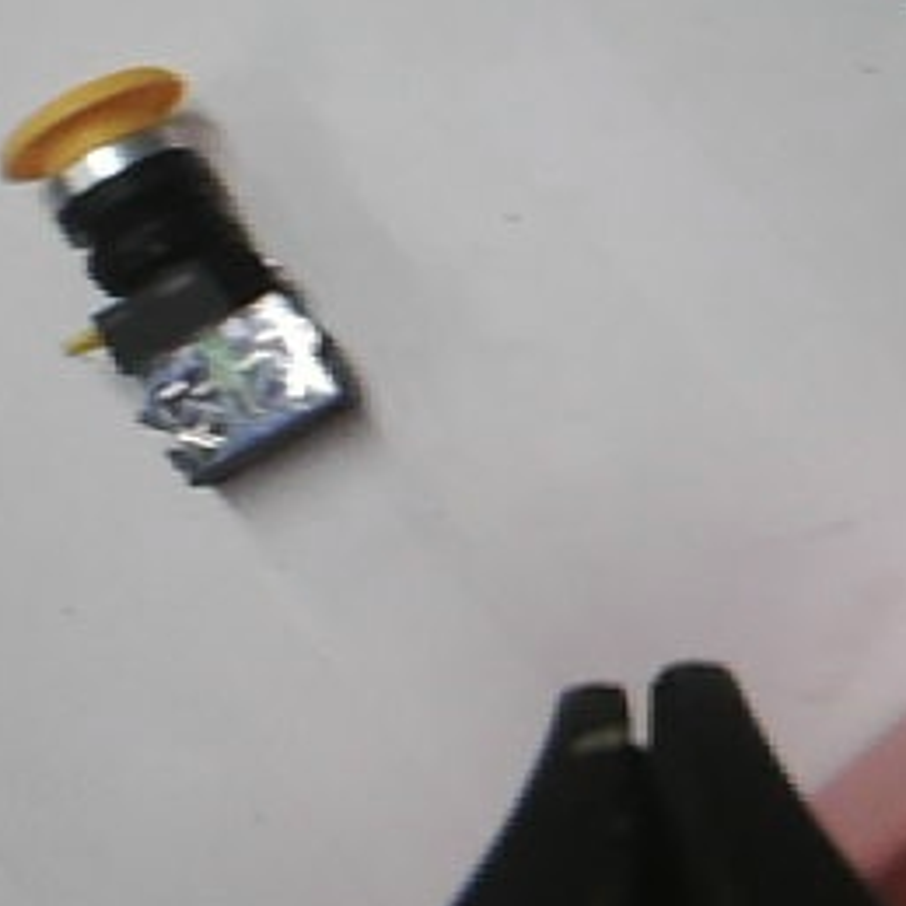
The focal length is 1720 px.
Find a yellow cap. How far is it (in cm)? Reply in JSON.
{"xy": [138, 99], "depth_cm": 32.2}
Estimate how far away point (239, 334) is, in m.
0.319
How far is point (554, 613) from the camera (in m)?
0.347
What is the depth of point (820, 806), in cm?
32.5
